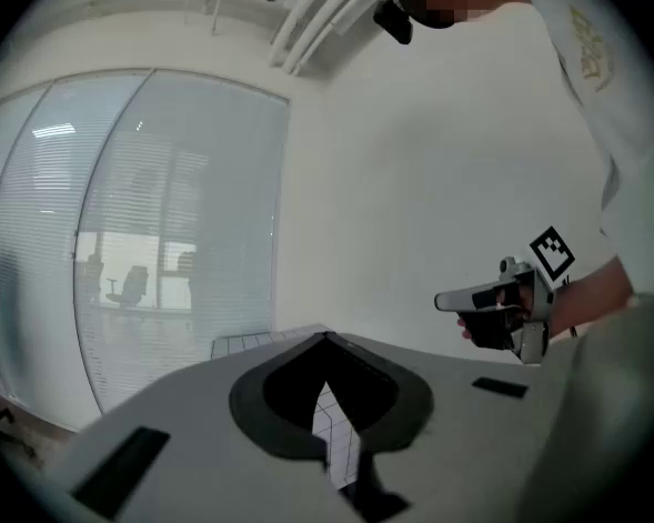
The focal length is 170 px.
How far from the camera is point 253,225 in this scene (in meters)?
0.824

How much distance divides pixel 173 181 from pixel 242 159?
0.386m

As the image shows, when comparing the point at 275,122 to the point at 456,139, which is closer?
the point at 456,139

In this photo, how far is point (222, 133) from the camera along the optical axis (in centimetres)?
70.4

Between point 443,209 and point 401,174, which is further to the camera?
point 401,174

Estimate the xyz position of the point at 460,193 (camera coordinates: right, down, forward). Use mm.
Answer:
(440, -217, 445)

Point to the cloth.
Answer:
(338, 436)

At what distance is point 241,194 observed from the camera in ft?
2.573

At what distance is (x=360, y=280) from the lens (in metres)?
0.777

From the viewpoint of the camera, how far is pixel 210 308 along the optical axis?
69.3 centimetres

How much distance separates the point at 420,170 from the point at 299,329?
3.153 ft

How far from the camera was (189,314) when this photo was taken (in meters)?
0.634

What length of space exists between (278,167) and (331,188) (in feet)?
1.154

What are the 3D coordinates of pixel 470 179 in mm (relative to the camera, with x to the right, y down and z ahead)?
(466, -259, 413)

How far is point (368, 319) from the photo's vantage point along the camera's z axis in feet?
2.378

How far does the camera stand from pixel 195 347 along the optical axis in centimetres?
63.7

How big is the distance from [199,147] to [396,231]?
1.073m

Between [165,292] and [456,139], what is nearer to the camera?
[456,139]
